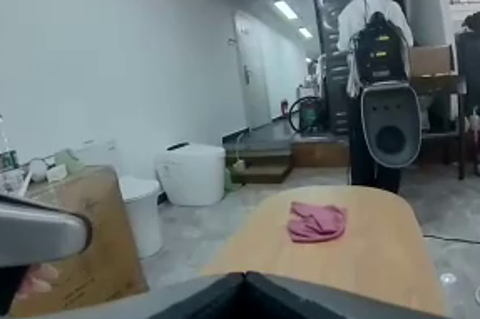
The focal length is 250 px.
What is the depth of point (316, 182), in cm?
218.8
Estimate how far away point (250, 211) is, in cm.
184.7
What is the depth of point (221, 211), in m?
1.925
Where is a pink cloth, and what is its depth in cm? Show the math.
Position in the image: (316, 219)
Edge pixels: (288, 222), (347, 222)
Size in the image = 347 - 288 = 59 px
Real size: about 15.8 cm
Distance = focal length * real size / size in the image = 250 * 15.8 / 59 = 66.9 cm
